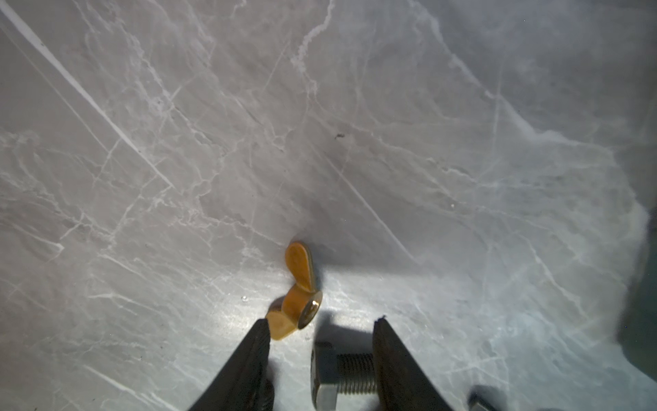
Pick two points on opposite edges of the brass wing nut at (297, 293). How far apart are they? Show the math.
True span ≈ 4.3 cm
Endpoints: (285, 336), (310, 253)
Apparent span = √((310 - 285)² + (336 - 253)²) = 87 px
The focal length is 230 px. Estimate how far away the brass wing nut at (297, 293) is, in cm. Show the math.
Distance from the camera = focal length × true span / apparent span = 230 × 4.3 / 87 = 11.4 cm
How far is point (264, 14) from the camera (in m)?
0.102
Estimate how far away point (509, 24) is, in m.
0.100
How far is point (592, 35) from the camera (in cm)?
10.0
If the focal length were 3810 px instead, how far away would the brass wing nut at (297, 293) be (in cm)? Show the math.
Distance from the camera = focal length × true span / apparent span = 3810 × 4.3 / 87 = 188.3 cm
